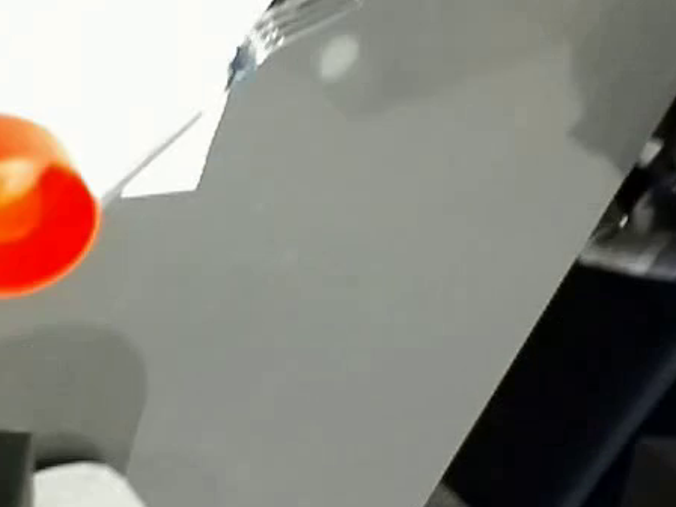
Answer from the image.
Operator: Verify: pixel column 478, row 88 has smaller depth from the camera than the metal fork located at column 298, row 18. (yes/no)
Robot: no
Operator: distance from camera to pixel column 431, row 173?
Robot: 707 millimeters
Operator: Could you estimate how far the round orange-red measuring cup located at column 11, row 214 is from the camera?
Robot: 452 millimeters
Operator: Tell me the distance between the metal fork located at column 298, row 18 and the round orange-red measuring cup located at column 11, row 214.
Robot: 170 millimeters
